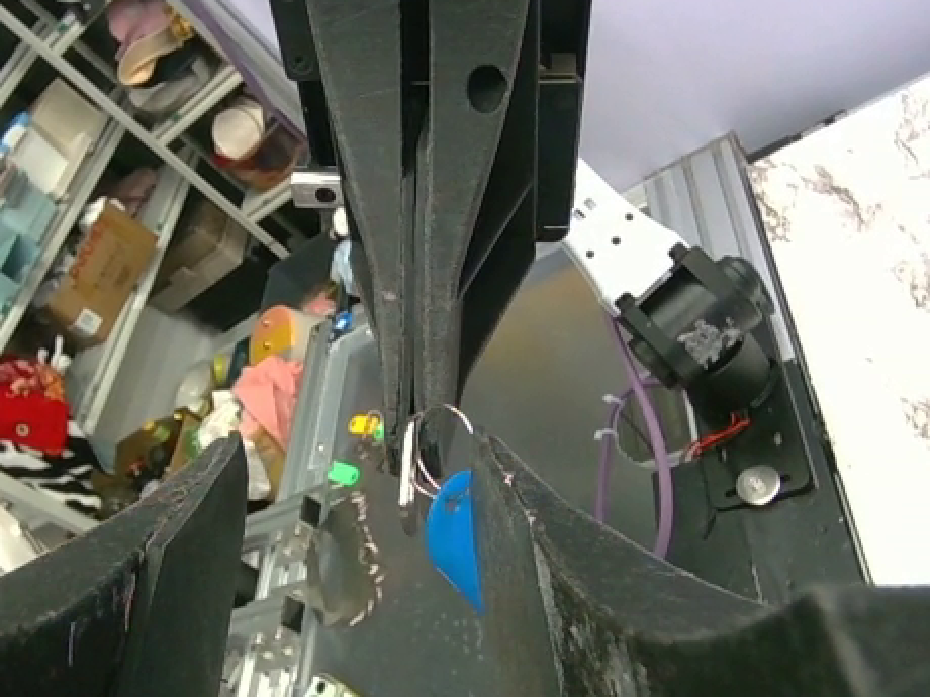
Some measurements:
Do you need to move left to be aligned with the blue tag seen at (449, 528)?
No

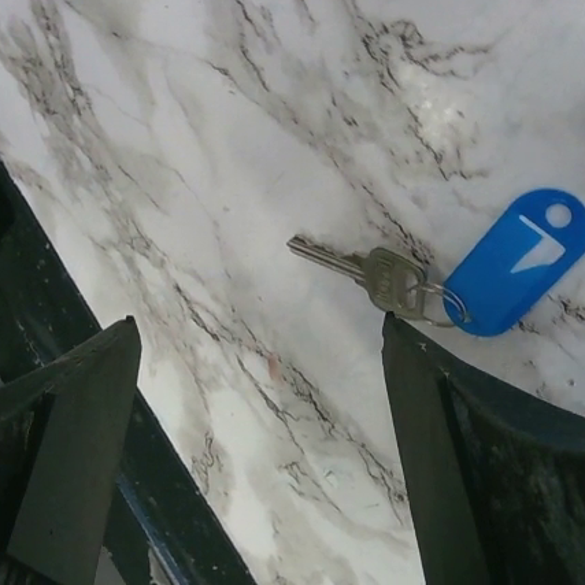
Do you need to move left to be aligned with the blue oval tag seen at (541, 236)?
No

